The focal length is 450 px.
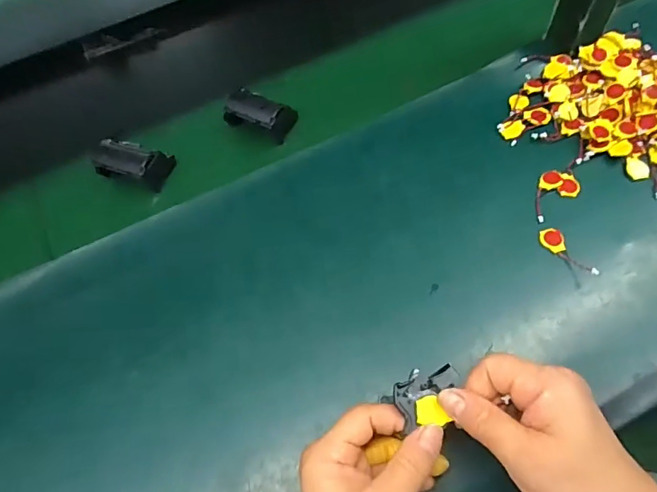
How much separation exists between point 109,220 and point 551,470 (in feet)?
1.502

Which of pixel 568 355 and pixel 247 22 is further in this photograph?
pixel 247 22

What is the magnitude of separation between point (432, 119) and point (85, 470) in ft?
1.497

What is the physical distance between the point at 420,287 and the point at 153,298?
243mm

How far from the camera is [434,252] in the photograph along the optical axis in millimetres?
413

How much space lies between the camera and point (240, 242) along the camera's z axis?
42.7 cm

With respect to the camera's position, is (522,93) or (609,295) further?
(522,93)

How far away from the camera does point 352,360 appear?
376mm

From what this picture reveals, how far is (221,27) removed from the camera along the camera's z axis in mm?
731

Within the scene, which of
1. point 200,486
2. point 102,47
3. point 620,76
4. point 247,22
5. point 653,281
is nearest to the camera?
point 200,486

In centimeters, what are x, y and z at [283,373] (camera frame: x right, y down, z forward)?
(-3.8, 10.8, 38.2)

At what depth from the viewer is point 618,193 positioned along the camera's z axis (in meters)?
0.428

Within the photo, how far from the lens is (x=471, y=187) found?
0.445 meters

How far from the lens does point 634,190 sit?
1.409 feet

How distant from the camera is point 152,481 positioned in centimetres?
35.6

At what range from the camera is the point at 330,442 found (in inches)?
10.94

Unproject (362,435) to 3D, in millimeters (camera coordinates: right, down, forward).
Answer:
(21, 118, 281)

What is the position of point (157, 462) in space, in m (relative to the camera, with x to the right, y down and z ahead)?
(-0.137, 0.174, 0.362)

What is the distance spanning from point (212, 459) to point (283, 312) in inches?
5.13

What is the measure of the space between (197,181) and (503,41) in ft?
1.351

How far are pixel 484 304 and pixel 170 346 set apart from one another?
0.914 feet

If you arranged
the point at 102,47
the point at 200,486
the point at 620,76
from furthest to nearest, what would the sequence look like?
the point at 102,47
the point at 620,76
the point at 200,486

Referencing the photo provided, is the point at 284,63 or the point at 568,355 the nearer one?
the point at 568,355
